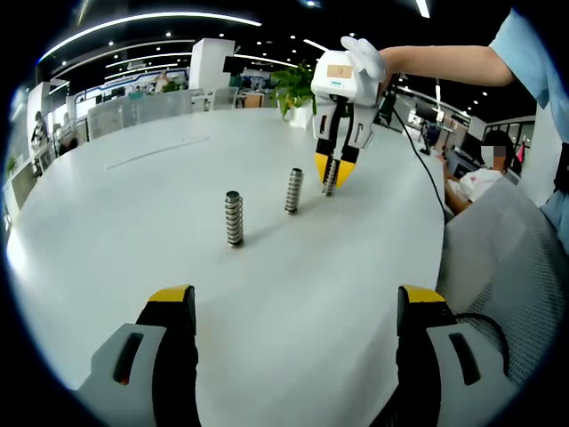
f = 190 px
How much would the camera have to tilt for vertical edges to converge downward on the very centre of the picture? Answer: ~53 degrees
